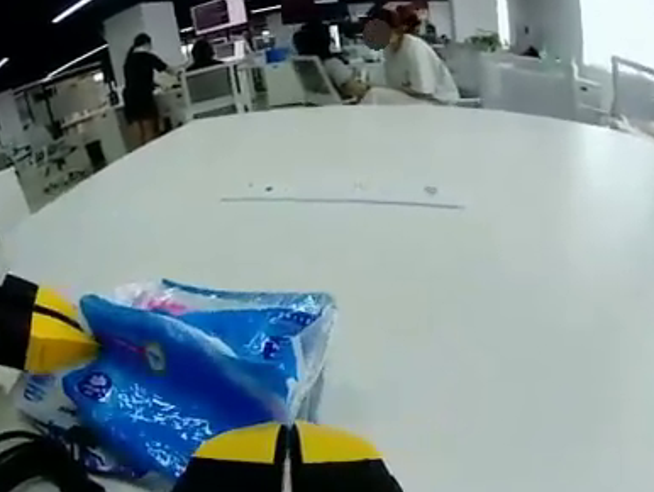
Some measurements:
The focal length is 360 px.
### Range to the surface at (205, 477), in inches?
2.6

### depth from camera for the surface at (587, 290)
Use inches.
9.2

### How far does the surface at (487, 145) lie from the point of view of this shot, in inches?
21.7

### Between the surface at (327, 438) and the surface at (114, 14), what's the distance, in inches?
250.3

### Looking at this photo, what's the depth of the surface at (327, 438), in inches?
3.6

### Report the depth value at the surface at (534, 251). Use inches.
11.2

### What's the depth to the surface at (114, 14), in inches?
158.6

